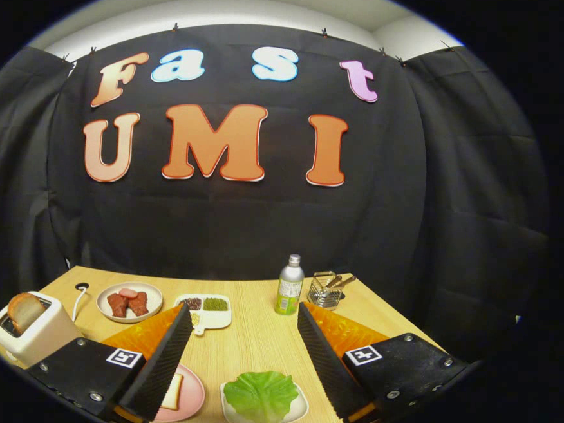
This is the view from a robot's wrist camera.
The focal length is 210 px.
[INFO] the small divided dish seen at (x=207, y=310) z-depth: 0.46 meters
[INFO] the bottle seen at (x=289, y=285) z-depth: 0.50 meters
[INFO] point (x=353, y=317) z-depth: 0.51 meters
